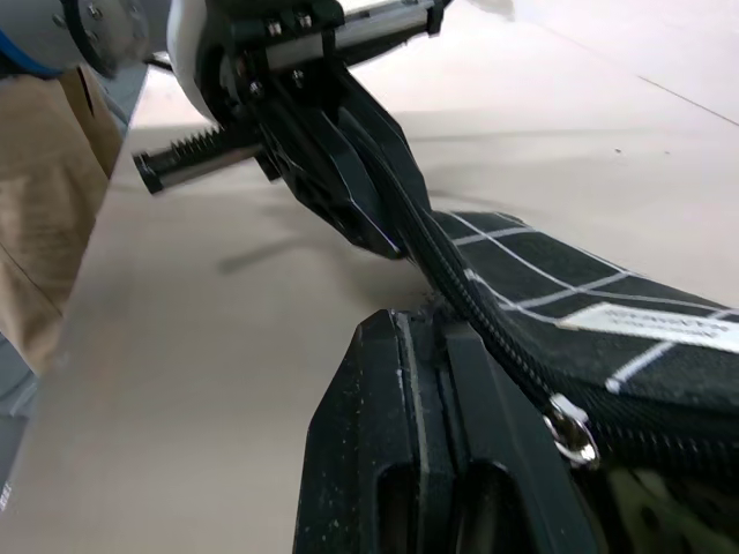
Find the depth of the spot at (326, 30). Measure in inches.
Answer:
Roughly 6.0 inches from the viewpoint.
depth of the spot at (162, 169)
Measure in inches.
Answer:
Looks like 6.5 inches.
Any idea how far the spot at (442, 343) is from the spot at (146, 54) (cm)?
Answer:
About 22.3 centimeters, straight-line.
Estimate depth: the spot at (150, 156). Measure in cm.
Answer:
About 16.5 centimeters from the camera.
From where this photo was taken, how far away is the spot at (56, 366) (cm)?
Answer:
Approximately 18.6 centimeters.
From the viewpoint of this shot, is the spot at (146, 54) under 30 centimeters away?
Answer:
Yep
